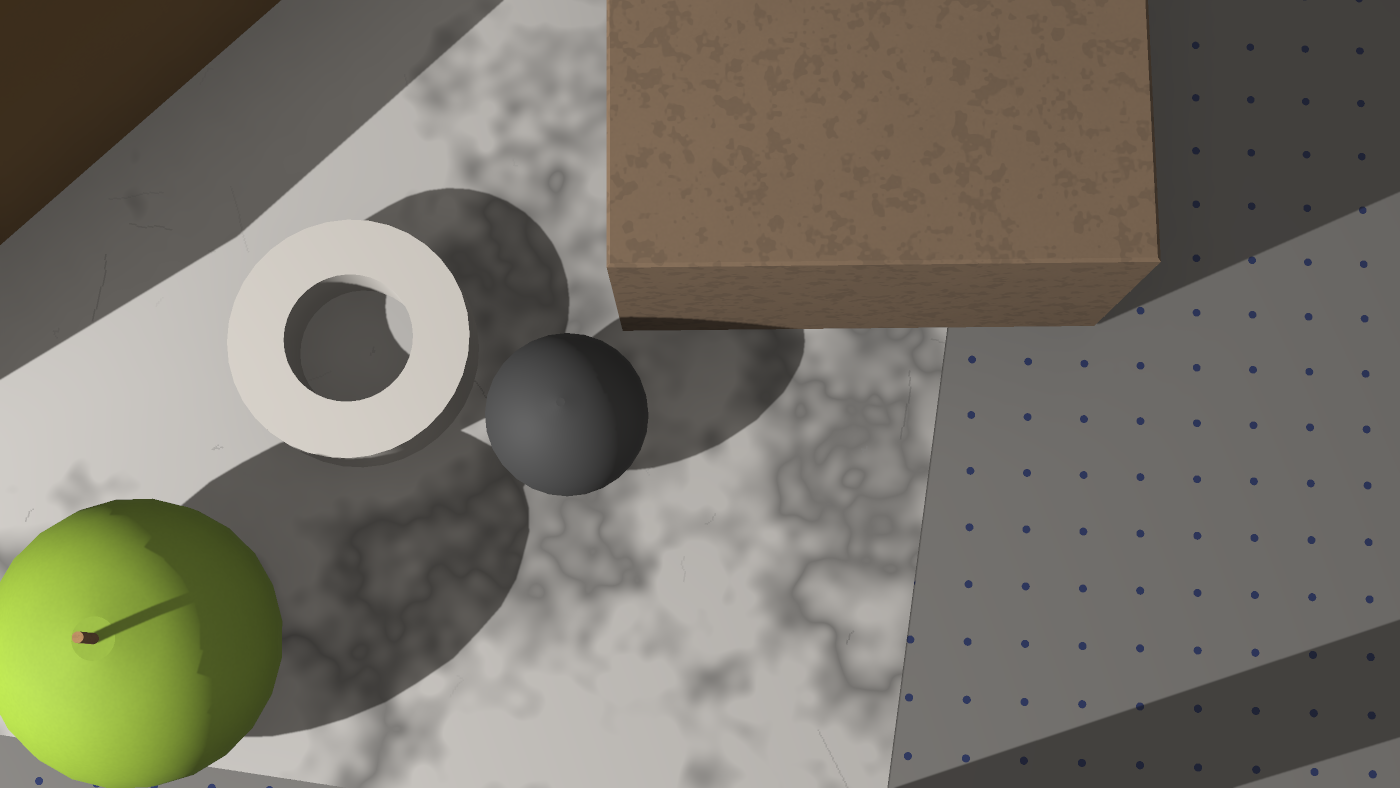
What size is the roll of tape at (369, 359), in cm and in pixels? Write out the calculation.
Actual size: about 6.2 cm
Edge pixels: (265, 255), (442, 432)
Size in the image = sqrt((442 - 265)^2 + (432 - 255)^2) = 250 px
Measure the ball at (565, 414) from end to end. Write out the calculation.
Actual size: about 3.9 cm
Edge pixels: (509, 471), (624, 357)
Size in the image = sqrt((624 - 509)^2 + (471 - 357)^2) = 162 px
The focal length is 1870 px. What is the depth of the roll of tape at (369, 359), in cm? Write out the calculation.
Distance = focal length * actual size / size in the image = 1870 * 6.2 / 250 = 46.4 cm
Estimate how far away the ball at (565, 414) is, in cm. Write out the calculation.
Distance = focal length * actual size / size in the image = 1870 * 3.9 / 162 = 45.0 cm
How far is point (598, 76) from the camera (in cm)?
49.3
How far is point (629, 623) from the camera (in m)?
0.470
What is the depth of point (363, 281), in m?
0.473
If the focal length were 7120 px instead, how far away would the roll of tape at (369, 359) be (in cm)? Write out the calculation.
Distance = focal length * actual size / size in the image = 7120 * 6.2 / 250 = 176.6 cm
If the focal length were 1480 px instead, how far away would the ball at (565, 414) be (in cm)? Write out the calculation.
Distance = focal length * actual size / size in the image = 1480 * 3.9 / 162 = 35.6 cm
